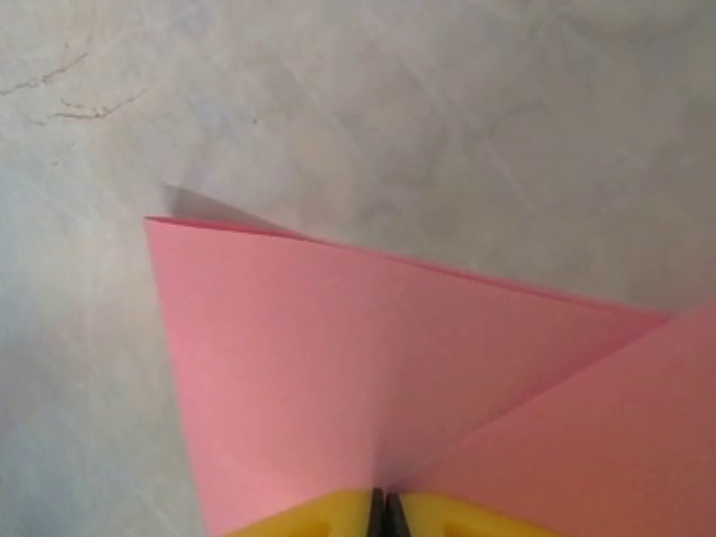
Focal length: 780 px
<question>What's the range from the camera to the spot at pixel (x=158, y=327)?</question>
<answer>0.106 m.</answer>
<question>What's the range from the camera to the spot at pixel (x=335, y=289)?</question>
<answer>0.082 m.</answer>
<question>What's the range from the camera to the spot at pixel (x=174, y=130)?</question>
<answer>0.089 m.</answer>
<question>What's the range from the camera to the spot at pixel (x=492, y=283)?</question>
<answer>0.072 m.</answer>
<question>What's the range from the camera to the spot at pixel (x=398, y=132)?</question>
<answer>0.072 m.</answer>
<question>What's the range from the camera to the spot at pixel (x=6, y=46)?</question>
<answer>0.101 m.</answer>
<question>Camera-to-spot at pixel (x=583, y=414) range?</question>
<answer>0.070 m.</answer>
